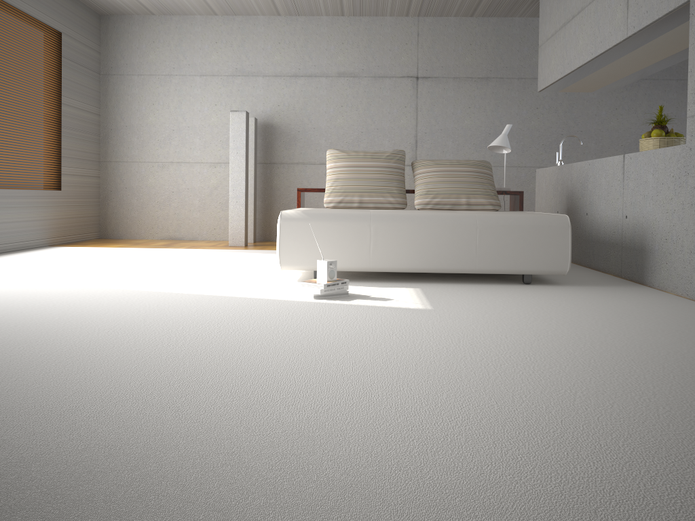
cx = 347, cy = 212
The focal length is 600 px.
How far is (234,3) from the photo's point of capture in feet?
25.6

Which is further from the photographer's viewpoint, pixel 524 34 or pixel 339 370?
pixel 524 34

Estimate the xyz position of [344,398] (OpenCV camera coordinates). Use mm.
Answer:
(-9, 577, 1861)

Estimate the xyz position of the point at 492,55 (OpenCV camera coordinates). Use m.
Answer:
(2.00, -2.16, 8.27)

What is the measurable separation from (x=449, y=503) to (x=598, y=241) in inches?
184

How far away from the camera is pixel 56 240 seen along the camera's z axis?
23.9 feet

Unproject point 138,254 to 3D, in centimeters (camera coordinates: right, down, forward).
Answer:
(-218, 44, 627)

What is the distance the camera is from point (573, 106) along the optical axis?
8.27 m

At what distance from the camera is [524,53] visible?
325 inches

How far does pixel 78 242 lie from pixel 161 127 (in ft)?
6.31

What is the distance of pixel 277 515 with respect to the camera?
3.85 feet

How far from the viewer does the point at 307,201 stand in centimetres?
839

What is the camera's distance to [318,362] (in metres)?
2.26

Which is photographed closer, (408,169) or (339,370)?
(339,370)

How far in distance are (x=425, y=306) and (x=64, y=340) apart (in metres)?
1.89

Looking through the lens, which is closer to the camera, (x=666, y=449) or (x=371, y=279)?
(x=666, y=449)

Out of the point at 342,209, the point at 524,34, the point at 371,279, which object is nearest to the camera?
the point at 371,279

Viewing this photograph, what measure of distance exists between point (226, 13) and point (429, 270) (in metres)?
5.51

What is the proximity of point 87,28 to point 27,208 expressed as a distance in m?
2.78

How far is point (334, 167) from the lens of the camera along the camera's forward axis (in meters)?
5.85

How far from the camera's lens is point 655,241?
172 inches

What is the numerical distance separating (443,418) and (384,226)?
8.92 feet

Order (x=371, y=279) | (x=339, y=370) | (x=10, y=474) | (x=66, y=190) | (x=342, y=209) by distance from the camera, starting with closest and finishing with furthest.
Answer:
(x=10, y=474) < (x=339, y=370) < (x=371, y=279) < (x=342, y=209) < (x=66, y=190)
